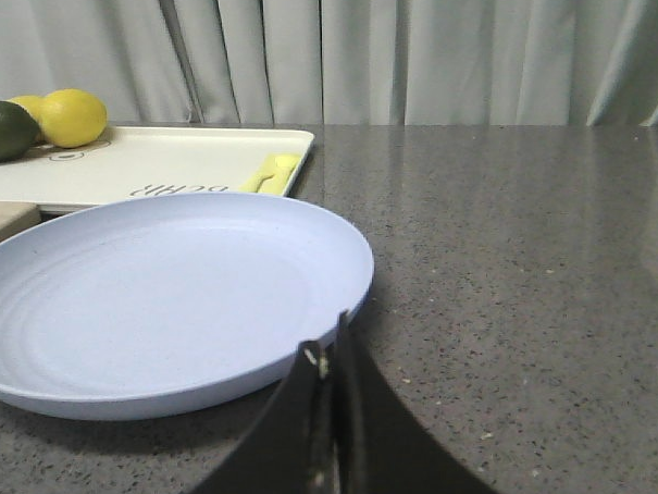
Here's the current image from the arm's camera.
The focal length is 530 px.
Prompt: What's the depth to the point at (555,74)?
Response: 679 millimetres

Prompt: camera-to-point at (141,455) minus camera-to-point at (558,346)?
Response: -58 millimetres

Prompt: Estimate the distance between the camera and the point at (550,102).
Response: 694 millimetres

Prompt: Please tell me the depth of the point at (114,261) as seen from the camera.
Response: 367 millimetres

